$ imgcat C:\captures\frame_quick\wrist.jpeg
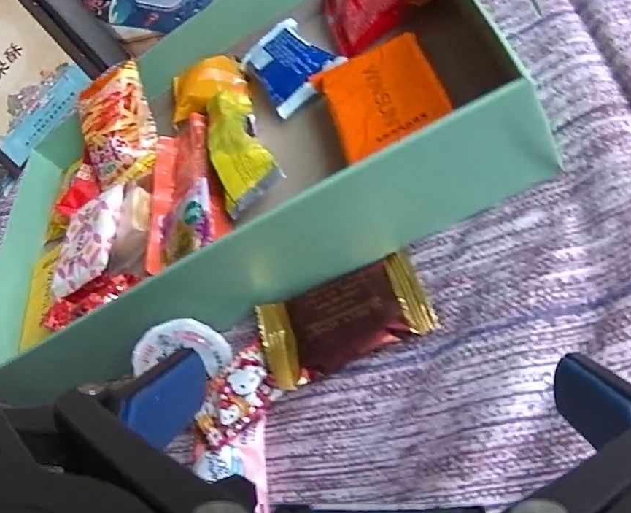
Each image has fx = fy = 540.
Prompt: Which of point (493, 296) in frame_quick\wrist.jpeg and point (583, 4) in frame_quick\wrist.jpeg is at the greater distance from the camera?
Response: point (583, 4) in frame_quick\wrist.jpeg

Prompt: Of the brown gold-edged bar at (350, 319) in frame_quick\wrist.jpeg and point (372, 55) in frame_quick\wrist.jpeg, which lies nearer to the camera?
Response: brown gold-edged bar at (350, 319) in frame_quick\wrist.jpeg

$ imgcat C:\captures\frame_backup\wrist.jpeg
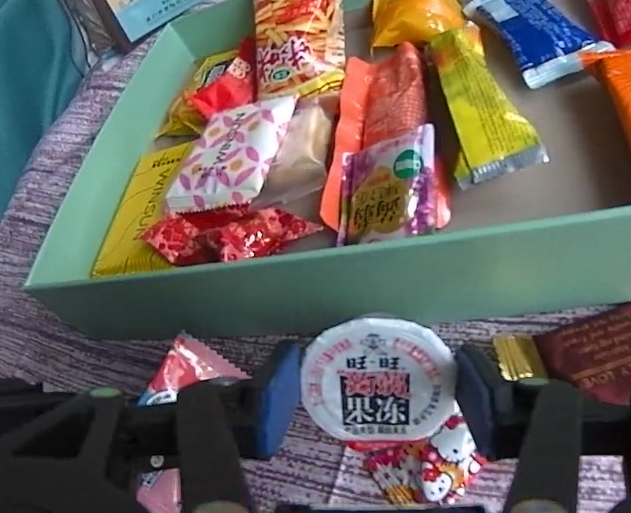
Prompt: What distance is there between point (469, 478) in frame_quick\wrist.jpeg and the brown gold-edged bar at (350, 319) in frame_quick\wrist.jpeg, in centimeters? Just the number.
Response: 8.4

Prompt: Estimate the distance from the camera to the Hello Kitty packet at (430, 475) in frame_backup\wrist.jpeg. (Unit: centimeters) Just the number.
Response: 16.8

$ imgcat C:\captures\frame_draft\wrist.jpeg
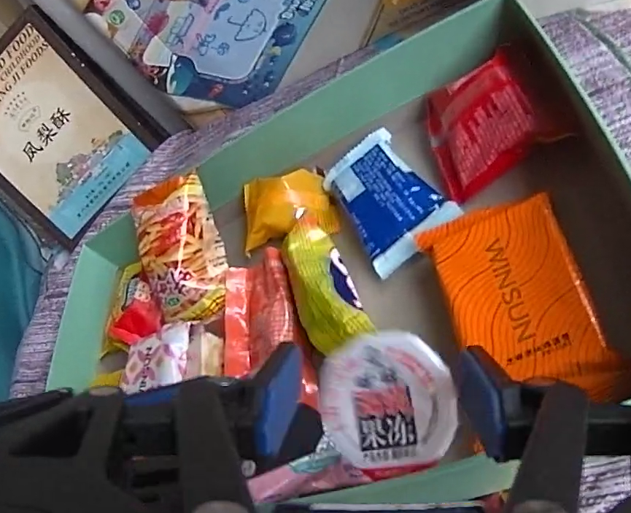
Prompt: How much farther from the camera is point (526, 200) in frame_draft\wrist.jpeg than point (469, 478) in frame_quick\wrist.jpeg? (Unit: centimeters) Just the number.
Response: 5.1

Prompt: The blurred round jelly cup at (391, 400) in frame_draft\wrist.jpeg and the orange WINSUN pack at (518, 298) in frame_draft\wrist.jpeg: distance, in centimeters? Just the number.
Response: 10.0

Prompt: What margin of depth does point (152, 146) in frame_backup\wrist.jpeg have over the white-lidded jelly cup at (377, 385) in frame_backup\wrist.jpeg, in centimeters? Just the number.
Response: 22.9

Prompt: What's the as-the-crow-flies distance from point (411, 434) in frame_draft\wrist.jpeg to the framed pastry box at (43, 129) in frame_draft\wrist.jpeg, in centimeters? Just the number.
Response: 53.2

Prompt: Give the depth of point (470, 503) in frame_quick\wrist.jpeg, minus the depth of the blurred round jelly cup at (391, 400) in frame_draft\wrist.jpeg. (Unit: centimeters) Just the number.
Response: 3.8

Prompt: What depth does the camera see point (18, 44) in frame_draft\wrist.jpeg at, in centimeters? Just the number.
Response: 47.0

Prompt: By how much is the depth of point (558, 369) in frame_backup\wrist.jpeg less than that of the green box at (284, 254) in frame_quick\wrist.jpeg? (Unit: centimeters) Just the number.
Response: 6.7

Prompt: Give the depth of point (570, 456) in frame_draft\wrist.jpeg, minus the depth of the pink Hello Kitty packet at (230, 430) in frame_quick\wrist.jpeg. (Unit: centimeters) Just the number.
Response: -16.5

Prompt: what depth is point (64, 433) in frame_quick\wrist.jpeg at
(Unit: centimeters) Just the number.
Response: 8.1

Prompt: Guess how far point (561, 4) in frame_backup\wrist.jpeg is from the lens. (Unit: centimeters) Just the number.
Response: 28.3

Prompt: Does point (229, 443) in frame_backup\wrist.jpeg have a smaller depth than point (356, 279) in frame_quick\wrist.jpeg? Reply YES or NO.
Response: YES

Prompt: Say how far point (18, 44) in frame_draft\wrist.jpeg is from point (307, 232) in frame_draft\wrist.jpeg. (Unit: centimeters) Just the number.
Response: 40.3

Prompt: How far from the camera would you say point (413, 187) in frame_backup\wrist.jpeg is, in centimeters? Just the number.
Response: 22.3

